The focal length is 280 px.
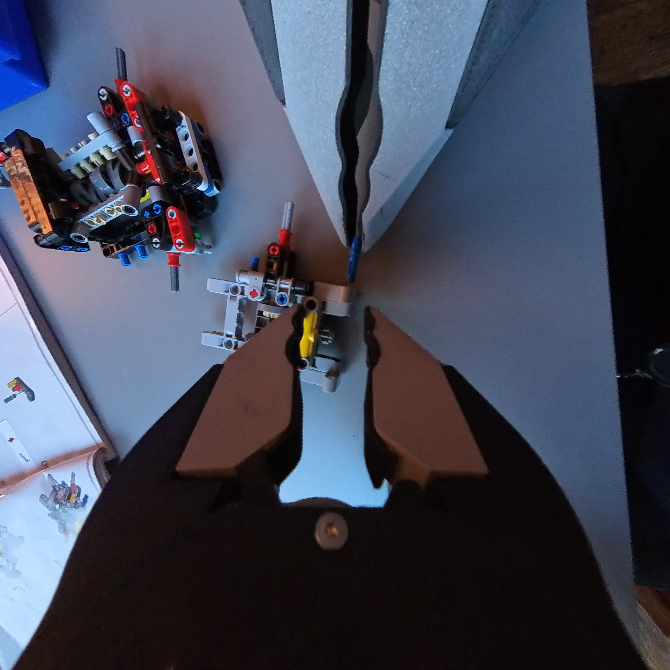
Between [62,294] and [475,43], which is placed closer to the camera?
[475,43]

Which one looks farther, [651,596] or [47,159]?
[651,596]

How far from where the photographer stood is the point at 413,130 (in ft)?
0.31

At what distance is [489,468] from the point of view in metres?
0.06

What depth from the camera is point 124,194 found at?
0.480 ft

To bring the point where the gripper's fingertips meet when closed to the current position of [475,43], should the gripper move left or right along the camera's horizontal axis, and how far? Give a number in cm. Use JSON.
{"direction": "right", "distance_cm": 3.8}

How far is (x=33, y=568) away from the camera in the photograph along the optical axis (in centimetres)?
24.2

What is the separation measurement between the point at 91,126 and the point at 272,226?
142mm

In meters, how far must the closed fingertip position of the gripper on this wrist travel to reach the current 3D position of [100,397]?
0.20

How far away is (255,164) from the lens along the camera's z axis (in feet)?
0.54

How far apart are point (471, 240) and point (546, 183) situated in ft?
0.13

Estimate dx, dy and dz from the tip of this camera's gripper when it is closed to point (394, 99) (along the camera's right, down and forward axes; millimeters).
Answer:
(19, -59, -63)

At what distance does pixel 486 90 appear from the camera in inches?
5.26

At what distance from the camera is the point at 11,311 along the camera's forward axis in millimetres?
217

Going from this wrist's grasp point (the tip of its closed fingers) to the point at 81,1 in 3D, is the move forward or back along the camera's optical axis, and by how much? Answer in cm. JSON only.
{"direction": "forward", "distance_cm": 1.8}

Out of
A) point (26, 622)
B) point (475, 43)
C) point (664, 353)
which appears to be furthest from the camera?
point (26, 622)

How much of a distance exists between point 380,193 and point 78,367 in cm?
25.6

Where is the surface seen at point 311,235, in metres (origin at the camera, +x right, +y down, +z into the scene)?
(-0.014, -0.058, 0.163)

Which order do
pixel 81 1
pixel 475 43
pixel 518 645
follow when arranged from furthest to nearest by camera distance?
pixel 81 1 > pixel 475 43 > pixel 518 645

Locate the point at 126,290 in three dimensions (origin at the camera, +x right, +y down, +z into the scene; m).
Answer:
(-0.147, -0.031, 0.198)

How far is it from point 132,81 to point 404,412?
0.807 feet

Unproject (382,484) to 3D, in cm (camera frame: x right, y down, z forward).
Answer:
(3.0, 9.6, 17.9)

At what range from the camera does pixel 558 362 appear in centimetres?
14.5

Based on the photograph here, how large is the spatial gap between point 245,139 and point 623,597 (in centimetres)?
33.4

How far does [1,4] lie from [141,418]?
0.25 meters

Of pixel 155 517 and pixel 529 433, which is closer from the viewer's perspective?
pixel 155 517

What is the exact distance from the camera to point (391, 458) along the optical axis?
6.9 cm
